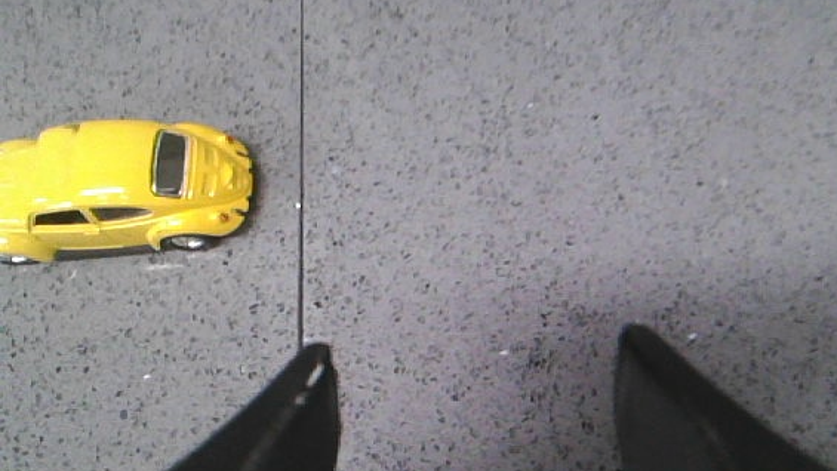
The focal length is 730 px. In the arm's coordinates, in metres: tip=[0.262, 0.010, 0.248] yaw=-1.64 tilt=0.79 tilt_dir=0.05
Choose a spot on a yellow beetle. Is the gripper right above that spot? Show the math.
Yellow beetle: at (116, 184)
Going straight down, the gripper lands at: (540, 460)
Gap right in the image ≈ -0.141 m
Gap up in the image ≈ 0.090 m
Image right, in the arm's axes = (cos(yaw), sin(yaw)) = (cos(-1.64), sin(-1.64)) = (-0.069, -0.998)
Image up, in the arm's axes = (-sin(yaw), cos(yaw)) = (0.998, -0.069)
Move = gap right × image right + gap up × image up = -0.141 × (-0.069, -0.998) + 0.090 × (0.998, -0.069) = (0.100, 0.135) m
Goal = tip + move = (0.262, 0.010) + (0.100, 0.135) = (0.362, 0.145) m
Length of the move = √(0.100² + 0.135²) = 0.168 m
Lined up (within 0.02 m)? 0.168 ≥ 0.02, so no
